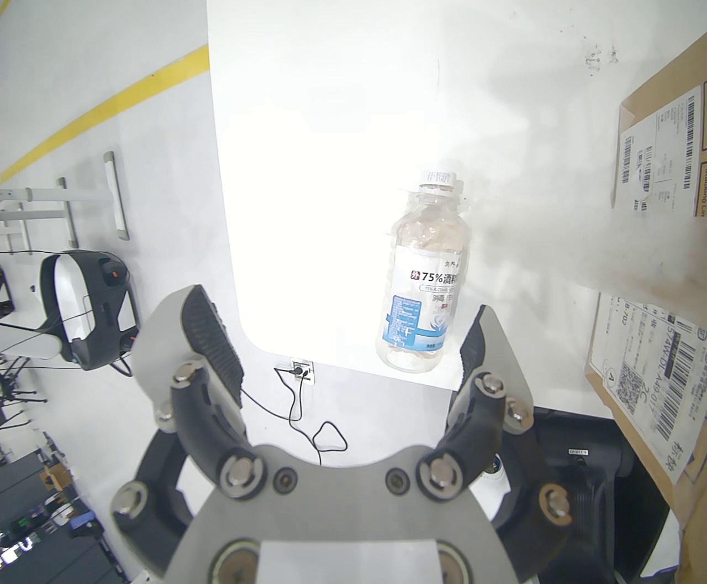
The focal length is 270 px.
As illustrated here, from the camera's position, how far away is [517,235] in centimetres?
23.6

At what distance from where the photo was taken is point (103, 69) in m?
1.25

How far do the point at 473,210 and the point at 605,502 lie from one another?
79.7 centimetres

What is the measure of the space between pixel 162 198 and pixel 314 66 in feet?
4.51

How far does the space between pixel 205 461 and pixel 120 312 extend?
1950 mm

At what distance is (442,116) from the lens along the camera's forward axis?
0.771 ft

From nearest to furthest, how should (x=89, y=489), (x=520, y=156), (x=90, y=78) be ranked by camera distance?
(x=520, y=156) → (x=90, y=78) → (x=89, y=489)

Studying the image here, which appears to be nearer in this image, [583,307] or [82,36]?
[583,307]

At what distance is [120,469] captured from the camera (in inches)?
93.13

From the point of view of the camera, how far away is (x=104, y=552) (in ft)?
11.53

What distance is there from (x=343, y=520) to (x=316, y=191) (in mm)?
303

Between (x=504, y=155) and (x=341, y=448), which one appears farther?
(x=341, y=448)

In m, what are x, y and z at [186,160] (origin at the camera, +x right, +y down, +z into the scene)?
(-0.725, -0.607, 1.172)

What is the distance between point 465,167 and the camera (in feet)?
0.78

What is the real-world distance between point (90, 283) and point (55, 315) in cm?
28.1

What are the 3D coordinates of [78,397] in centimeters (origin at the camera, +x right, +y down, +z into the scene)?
(-261.0, 101.7, 238.7)

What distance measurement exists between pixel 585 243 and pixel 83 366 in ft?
6.94

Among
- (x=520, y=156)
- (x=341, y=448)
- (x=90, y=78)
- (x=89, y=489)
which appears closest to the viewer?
(x=520, y=156)

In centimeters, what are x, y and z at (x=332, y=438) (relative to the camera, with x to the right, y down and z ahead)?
(-5.4, 65.0, 116.9)

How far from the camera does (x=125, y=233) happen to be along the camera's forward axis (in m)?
1.45

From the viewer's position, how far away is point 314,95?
0.904 ft

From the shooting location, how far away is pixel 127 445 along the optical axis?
214.5cm

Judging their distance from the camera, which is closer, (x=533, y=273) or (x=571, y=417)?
(x=533, y=273)
